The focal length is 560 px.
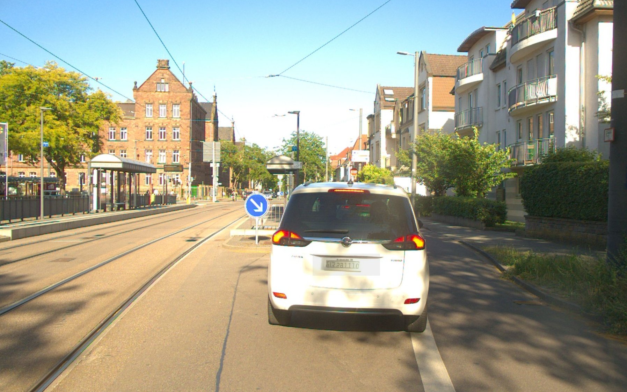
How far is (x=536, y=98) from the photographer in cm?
2764

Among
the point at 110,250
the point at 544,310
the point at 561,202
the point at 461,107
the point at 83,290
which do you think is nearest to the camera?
the point at 544,310

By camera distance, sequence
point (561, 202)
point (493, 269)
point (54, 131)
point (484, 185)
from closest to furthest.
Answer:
1. point (493, 269)
2. point (561, 202)
3. point (484, 185)
4. point (54, 131)

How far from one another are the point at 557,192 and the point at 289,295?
1318 cm

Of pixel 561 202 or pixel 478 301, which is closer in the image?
pixel 478 301

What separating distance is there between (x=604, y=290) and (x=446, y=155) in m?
23.0

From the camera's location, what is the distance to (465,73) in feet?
135

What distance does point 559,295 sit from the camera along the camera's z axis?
28.0 feet

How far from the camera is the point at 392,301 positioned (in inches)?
226

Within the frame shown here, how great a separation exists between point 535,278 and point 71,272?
8560mm

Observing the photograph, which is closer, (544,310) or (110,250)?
(544,310)

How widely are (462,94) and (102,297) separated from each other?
34812mm

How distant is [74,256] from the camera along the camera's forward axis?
13.4 metres

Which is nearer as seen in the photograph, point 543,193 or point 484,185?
point 543,193

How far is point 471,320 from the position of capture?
23.4 feet

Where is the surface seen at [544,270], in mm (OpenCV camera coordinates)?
(4168, 1287, 10128)

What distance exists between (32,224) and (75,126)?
4193 centimetres

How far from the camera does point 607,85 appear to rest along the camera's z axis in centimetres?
2342

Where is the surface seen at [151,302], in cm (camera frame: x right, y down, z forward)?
(-227, 141, 795)

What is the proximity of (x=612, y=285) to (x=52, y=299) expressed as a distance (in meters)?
7.93

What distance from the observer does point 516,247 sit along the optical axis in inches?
603

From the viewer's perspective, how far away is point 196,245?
16.4 meters

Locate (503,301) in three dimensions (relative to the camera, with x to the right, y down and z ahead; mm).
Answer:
(2884, 1531, 8536)
